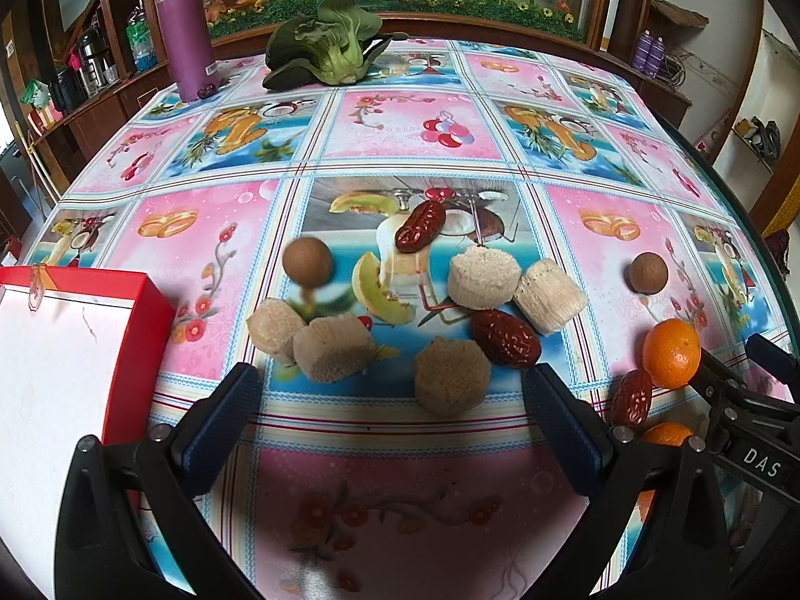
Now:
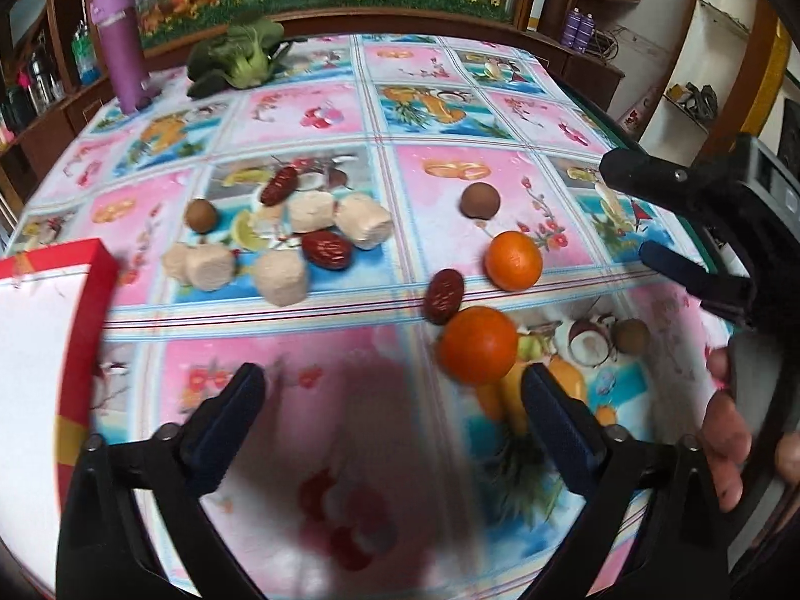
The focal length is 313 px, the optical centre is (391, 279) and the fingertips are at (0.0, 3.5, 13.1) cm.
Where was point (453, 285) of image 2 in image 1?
[645, 391]
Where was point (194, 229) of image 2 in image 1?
[295, 278]
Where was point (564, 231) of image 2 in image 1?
[703, 307]
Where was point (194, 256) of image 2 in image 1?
[313, 336]
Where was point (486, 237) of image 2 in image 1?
[651, 319]
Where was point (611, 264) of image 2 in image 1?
[734, 345]
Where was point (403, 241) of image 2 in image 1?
[580, 323]
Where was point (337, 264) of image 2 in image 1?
[526, 362]
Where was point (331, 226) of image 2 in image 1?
[508, 302]
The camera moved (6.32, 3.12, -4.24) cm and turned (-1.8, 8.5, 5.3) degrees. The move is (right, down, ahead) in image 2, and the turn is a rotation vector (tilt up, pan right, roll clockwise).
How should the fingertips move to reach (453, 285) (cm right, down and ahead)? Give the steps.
Same point in image 1: (645, 391)
Lens distortion: too large to triangulate
Estimated depth: about 14.8 cm
Right of the camera = (x - centre x) * depth / focal length = (453 - 391) * 14.8 / 313 = 2.9 cm
Down from the camera = (y - centre y) * depth / focal length = (285 - 279) * 14.8 / 313 = 0.3 cm
Offset = (right, down, depth) - fingertips = (2.9, 0.3, 14.8) - (0.0, 3.5, 13.1) = (2.9, -3.2, 1.7) cm
Is that point where the fingertips would close? no
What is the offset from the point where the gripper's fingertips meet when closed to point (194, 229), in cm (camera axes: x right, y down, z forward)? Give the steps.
Same point in image 1: (295, 278)
Lens distortion: too large to triangulate
Estimated depth: about 16.6 cm
Right of the camera: about -12.4 cm
Down from the camera: about -3.2 cm
Offset = (right, down, depth) - fingertips = (-12.4, -3.2, 16.6) - (0.0, 3.5, 13.1) = (-12.4, -6.7, 3.5) cm
Is that point where the fingertips would close? no
